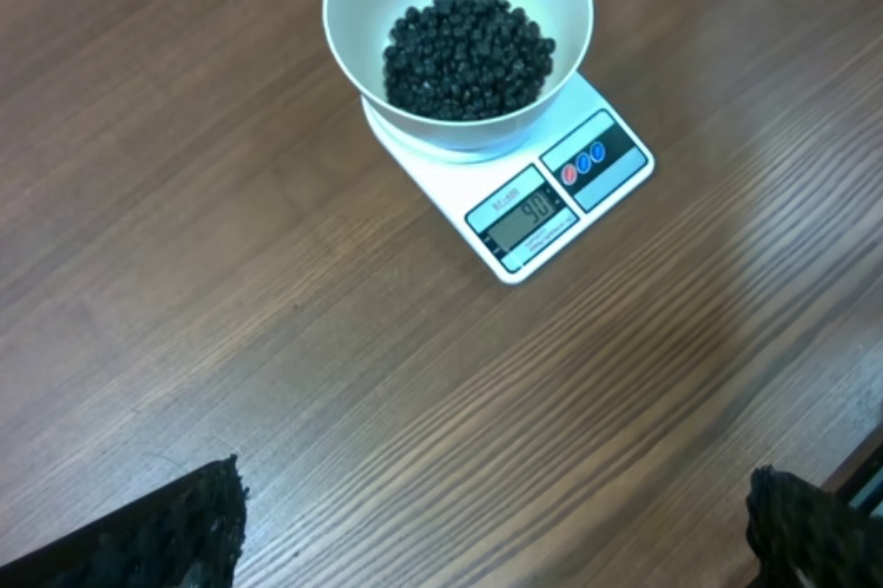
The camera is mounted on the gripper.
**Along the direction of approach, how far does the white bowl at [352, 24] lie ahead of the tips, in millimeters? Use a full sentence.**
In the gripper's forward direction, the gap from the tips to the white bowl at [352, 24] measures 329 millimeters.

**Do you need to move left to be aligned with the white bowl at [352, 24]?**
Yes.

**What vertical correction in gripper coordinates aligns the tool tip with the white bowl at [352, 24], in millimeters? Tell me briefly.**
Shift 81 millimeters up.

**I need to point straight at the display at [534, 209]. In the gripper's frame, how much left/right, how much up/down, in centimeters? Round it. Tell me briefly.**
It's 2 centimeters to the right and 4 centimeters down.

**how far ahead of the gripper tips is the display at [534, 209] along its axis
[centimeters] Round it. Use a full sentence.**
The axial distance from the jaws to the display at [534, 209] is 31 centimeters.

